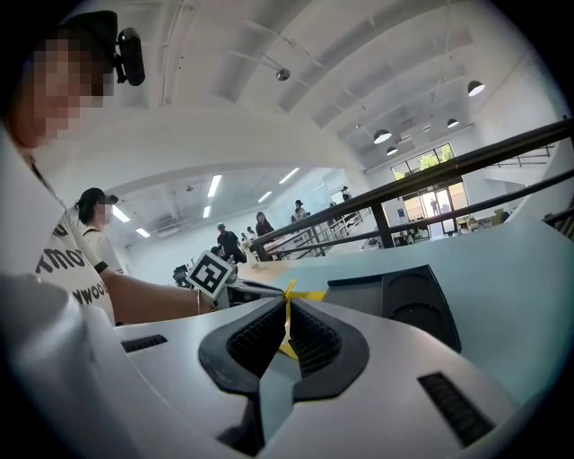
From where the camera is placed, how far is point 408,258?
0.384 metres

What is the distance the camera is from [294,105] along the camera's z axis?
2.444m

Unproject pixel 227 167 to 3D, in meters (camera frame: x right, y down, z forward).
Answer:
(-0.870, -0.874, 1.708)

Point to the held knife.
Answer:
(288, 320)

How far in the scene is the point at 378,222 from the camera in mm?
633

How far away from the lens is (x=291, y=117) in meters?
2.776

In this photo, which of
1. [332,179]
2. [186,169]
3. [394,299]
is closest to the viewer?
[394,299]

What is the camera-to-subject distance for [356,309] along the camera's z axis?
219mm

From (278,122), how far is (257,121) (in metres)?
0.566

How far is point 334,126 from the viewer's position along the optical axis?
346.4 centimetres

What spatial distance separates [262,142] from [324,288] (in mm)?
2444

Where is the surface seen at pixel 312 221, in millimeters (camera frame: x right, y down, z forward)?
(156, -52, 915)

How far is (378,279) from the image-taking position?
0.870 ft

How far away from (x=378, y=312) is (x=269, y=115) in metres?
3.366

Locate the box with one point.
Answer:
(413,305)

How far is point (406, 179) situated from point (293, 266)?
795mm

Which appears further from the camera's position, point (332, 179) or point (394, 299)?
point (332, 179)

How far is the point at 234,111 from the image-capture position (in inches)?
71.53

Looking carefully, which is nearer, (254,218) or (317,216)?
(317,216)
